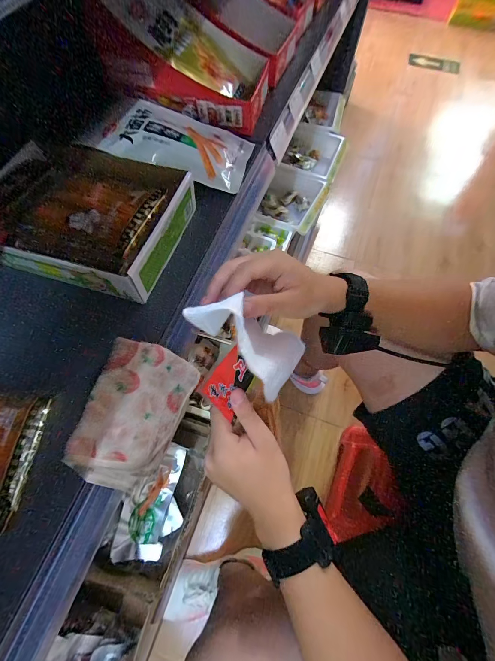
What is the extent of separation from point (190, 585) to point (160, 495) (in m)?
0.250

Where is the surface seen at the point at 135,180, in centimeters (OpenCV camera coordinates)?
(-15.1, -20.0, 39.6)

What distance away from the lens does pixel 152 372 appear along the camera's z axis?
32.0 cm

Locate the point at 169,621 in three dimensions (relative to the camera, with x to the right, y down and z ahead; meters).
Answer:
(-0.167, 0.620, 0.596)

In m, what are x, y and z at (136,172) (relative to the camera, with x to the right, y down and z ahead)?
(-0.153, -0.216, 0.404)

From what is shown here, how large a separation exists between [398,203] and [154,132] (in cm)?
124.4

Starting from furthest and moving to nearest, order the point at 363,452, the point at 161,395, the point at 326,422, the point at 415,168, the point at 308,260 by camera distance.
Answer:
the point at 415,168, the point at 308,260, the point at 326,422, the point at 363,452, the point at 161,395

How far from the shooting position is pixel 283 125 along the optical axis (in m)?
0.572

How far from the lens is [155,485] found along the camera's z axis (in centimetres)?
51.0

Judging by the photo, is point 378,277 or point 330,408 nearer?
point 330,408

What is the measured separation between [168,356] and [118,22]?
19.36 inches

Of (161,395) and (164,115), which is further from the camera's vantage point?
(164,115)

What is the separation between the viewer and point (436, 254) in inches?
48.64

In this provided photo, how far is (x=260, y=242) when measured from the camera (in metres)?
0.725

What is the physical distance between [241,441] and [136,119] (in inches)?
20.37

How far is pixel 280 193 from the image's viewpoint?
1003 millimetres

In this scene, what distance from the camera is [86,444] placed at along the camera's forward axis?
28.0 centimetres

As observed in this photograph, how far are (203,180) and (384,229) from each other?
1027 millimetres

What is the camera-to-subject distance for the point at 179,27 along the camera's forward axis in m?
0.517

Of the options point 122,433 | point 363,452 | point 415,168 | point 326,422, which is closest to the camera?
point 122,433

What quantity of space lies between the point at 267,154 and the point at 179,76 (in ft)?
0.593

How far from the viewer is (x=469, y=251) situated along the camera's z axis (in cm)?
123.9

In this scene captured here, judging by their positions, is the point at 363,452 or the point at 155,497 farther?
the point at 363,452
